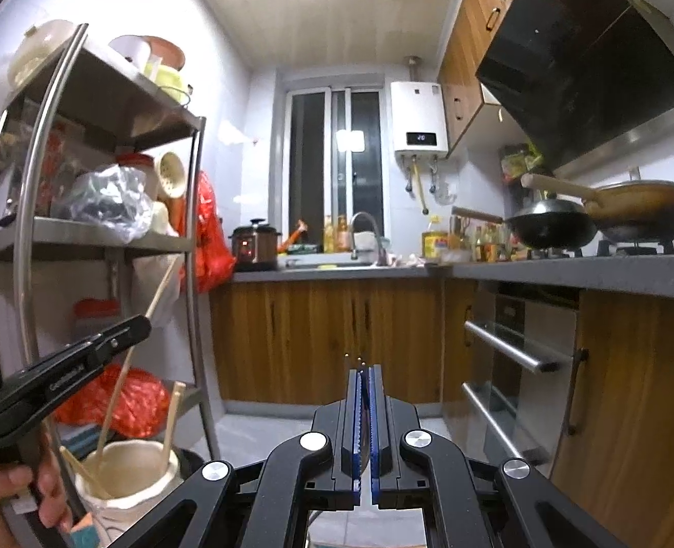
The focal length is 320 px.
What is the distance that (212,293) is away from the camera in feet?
5.274

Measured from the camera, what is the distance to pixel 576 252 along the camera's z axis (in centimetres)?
86.1

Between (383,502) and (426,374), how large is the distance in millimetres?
1546

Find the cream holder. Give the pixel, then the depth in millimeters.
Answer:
[130,469], 171 millimeters

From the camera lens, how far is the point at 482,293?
911 millimetres

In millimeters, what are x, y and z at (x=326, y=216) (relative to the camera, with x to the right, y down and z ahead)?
(-80, -413, 2233)

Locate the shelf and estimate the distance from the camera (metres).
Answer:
[109,239], 0.509 metres

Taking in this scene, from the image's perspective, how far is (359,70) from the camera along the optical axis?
6.902ft

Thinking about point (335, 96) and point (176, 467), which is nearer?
point (176, 467)

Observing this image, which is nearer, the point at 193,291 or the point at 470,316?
the point at 193,291

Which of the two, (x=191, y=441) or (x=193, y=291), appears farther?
(x=191, y=441)

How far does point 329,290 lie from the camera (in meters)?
1.531

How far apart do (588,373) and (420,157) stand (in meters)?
1.899

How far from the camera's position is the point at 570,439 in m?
0.368

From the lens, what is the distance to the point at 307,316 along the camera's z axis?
1.544 metres

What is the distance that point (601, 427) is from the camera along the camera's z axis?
0.291 m

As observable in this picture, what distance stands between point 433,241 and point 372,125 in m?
1.056

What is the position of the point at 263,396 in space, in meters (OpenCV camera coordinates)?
(-0.405, 0.645, 1.580)

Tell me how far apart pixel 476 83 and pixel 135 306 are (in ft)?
5.622
